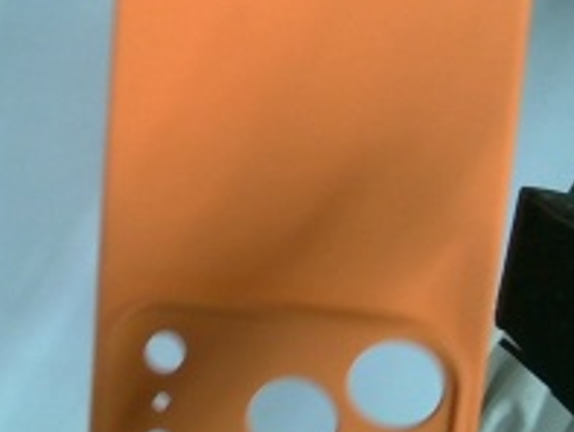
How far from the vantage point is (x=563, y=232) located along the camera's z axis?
3.28 inches

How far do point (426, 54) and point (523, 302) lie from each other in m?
0.043

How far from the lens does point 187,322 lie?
10.9cm

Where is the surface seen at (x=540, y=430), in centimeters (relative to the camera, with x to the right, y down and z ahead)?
(10.6, 9.1, 28.7)

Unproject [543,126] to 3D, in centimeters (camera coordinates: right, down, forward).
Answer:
(10.1, -3.5, 27.2)

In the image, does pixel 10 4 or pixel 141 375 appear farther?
pixel 10 4

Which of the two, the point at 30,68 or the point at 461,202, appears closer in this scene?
the point at 461,202

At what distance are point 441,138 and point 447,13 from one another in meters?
0.020

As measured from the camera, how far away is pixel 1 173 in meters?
0.190

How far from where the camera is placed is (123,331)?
0.109m

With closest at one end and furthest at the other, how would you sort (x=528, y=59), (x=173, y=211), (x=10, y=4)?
(x=173, y=211)
(x=10, y=4)
(x=528, y=59)

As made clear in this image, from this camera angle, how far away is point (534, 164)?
0.271 metres

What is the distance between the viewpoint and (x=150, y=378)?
4.31 inches

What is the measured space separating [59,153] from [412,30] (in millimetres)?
129

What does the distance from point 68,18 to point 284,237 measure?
12.9cm

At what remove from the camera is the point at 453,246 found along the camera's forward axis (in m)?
0.110

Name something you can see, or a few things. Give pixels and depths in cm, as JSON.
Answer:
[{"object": "case", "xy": [313, 205], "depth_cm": 10.9}]

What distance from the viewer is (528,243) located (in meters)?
0.090
